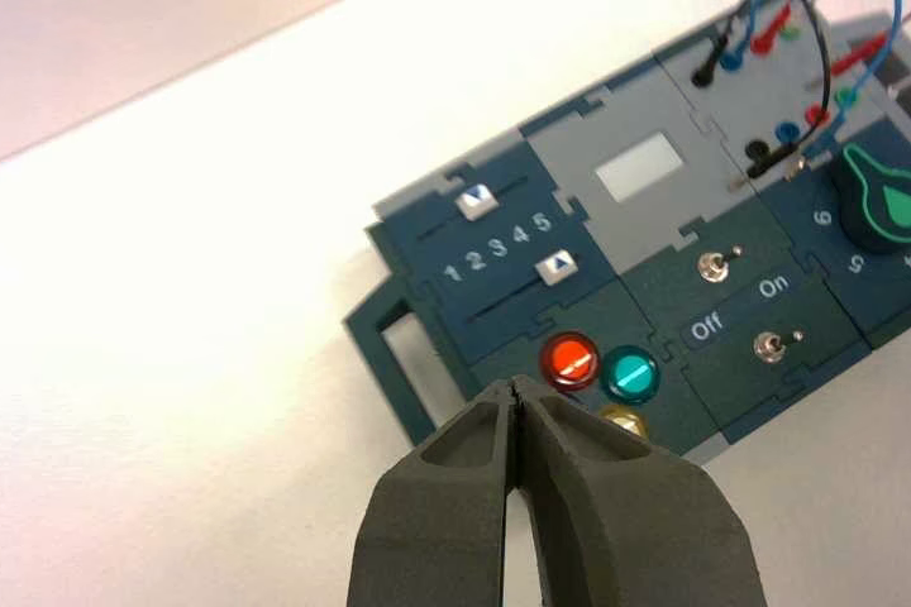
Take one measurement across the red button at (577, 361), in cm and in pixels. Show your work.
Physical size ≈ 3.2 cm
Edges: (540, 361), (600, 361)
Apparent size = 600 − 540 = 60 px
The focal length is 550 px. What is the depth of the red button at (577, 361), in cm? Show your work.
Depth = focal length × physical size ÷ apparent size = 550 × 3.2 ÷ 60 = 29.3 cm
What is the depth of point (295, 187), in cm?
40.8
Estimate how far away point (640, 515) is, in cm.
7.2
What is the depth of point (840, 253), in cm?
31.3
